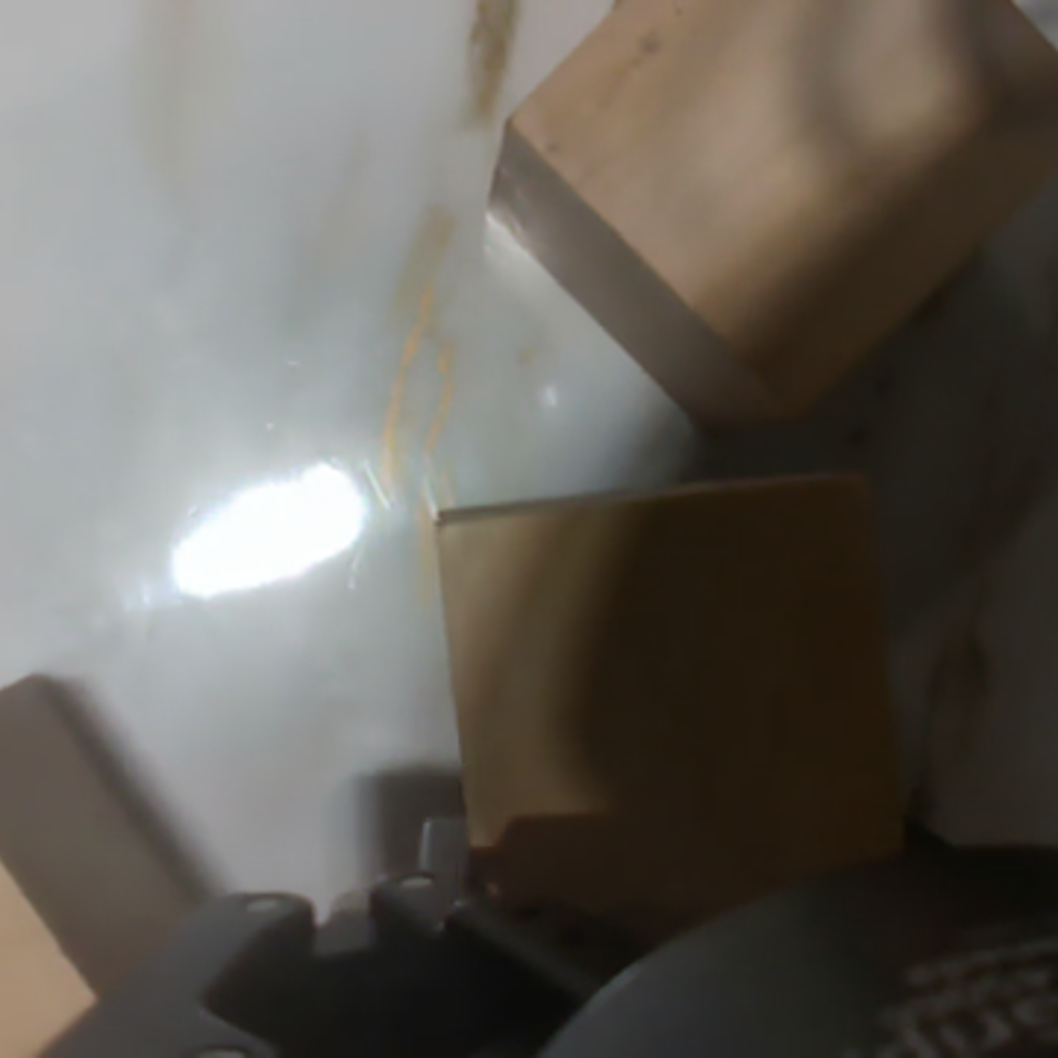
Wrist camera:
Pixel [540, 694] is 71 millimetres above the table.
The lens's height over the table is 243 millimetres.
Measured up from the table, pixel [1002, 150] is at 60 millimetres.
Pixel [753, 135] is 60 millimetres above the table.
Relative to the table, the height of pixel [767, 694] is 73 millimetres.
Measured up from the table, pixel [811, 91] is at 60 millimetres.
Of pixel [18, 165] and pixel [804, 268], pixel [18, 165] is lower.
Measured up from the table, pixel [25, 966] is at 58 millimetres.
